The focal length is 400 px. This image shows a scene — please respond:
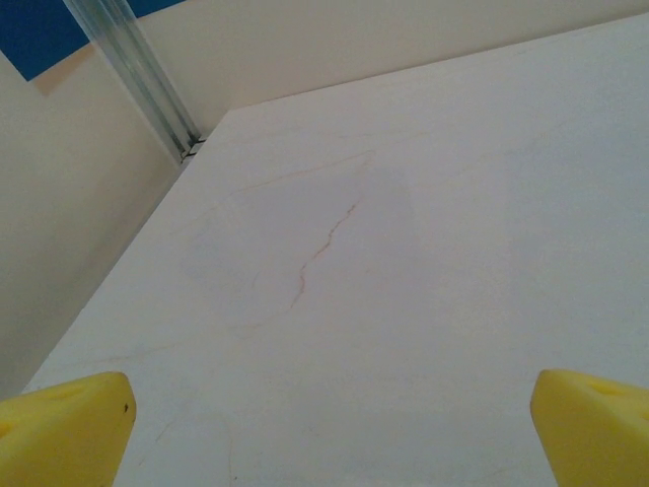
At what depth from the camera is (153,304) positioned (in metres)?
0.282

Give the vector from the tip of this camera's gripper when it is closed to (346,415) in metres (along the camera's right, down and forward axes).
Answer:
(0.008, 0.044, 0.087)

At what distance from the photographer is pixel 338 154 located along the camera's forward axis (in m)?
0.348

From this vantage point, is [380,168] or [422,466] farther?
[380,168]

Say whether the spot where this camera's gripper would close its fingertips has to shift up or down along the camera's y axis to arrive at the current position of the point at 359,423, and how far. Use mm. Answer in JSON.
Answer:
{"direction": "down", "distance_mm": 45}

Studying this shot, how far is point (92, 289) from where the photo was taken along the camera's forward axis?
1.281ft

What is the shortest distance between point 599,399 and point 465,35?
16.31 inches

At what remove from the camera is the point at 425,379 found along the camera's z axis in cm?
18.1

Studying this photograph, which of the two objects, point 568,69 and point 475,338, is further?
point 568,69

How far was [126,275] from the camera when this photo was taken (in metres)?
0.320

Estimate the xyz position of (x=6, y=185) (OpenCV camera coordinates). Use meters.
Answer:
(-0.268, -0.049, 0.333)

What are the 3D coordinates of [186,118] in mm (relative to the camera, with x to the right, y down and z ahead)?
(-183, -164, 522)

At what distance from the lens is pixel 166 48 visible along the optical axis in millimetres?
464

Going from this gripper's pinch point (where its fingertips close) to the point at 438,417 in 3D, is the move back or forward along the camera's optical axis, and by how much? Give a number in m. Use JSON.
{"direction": "forward", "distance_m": 0.074}

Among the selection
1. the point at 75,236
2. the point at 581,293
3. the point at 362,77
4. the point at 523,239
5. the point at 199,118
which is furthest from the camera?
the point at 199,118

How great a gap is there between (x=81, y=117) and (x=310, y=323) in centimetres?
34.9

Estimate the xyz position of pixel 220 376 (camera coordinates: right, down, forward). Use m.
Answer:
(-0.058, 0.074, 0.219)

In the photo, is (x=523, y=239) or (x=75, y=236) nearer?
(x=523, y=239)

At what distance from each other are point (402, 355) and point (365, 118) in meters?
0.254

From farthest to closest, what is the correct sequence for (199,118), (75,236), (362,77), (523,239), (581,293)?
(199,118)
(362,77)
(75,236)
(523,239)
(581,293)

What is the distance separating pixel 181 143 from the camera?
52.3 cm

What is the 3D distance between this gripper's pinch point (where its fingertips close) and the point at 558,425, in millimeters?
49

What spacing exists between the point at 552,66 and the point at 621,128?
11.3 centimetres

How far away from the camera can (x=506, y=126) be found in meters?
0.300

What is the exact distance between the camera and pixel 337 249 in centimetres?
26.2

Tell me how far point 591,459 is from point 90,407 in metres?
0.098

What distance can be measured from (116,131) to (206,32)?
0.150 meters
